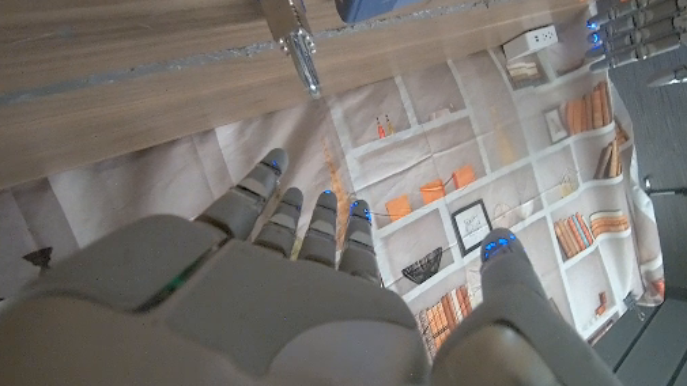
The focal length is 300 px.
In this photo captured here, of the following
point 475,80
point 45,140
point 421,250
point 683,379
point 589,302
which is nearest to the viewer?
point 45,140

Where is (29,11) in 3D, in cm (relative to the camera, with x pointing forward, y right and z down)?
(16.4, -16.2, -8.7)

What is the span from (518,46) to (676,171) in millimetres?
1482

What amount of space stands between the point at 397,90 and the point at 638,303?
3.307 ft

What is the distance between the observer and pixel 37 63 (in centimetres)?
20.4

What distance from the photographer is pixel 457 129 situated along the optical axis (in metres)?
0.715

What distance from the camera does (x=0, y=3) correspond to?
6.03 inches

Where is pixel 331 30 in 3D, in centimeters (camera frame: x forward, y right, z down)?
(31.8, -1.2, -15.8)

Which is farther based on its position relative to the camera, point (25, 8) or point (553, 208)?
point (553, 208)

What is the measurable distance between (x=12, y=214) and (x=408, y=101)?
673mm

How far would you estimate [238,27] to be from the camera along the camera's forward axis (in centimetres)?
25.2

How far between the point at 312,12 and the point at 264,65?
0.318 ft

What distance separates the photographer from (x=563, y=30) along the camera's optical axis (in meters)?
0.827

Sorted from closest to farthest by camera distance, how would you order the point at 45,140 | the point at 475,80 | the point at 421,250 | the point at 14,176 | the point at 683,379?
1. the point at 45,140
2. the point at 14,176
3. the point at 421,250
4. the point at 475,80
5. the point at 683,379

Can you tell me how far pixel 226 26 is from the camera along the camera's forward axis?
0.798ft

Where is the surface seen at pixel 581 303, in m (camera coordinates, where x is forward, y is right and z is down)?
(0.833, 0.674, 0.289)

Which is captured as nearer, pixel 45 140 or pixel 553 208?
pixel 45 140

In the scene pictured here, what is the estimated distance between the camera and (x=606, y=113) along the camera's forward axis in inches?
31.33

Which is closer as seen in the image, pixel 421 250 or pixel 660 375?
pixel 421 250

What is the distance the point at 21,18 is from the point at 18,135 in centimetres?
17.6

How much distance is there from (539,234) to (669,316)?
5.465ft

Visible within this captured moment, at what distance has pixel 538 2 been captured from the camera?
528mm

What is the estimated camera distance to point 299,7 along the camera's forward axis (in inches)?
8.48
